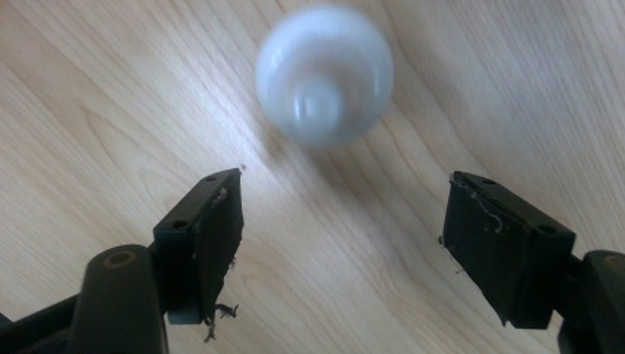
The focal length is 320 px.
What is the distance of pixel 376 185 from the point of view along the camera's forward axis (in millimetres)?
132

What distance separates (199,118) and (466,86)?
3.98 inches

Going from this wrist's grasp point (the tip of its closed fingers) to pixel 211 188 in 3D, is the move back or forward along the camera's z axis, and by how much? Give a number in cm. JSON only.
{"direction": "back", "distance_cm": 2.7}

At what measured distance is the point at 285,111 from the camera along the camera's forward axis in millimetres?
120

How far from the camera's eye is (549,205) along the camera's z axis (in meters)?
0.132

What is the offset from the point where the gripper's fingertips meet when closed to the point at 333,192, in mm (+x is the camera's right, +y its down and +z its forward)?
(0, 0, 22)

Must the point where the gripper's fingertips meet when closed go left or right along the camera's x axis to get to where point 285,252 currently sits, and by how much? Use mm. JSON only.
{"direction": "left", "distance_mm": 21}

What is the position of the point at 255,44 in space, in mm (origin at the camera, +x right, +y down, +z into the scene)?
(-20, -47, 115)

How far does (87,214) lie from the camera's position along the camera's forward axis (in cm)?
14.5

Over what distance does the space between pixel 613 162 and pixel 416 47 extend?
0.090m

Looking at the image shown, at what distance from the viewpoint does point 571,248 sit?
0.065 metres

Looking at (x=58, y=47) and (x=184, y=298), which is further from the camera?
(x=58, y=47)

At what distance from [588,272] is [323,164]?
87 mm

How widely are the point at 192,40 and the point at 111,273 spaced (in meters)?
0.087

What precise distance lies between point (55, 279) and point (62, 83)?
0.332 feet

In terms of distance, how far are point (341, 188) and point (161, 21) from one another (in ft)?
0.299

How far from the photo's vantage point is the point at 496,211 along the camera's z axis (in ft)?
0.252

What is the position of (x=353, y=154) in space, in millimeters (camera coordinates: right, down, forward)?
(16, -9, 128)

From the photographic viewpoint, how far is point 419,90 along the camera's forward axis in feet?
0.385

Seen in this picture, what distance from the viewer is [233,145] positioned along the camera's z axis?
0.129 m

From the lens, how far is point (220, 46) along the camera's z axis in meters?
0.115

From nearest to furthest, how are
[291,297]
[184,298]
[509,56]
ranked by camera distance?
1. [184,298]
2. [509,56]
3. [291,297]

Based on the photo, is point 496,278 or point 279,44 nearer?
point 496,278

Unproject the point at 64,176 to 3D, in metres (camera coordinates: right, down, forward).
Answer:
(-0.108, 0.000, 0.138)

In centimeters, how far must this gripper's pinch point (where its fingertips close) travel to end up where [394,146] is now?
3.3

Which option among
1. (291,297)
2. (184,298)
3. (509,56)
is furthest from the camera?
(291,297)

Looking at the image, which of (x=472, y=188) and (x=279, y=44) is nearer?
(x=472, y=188)
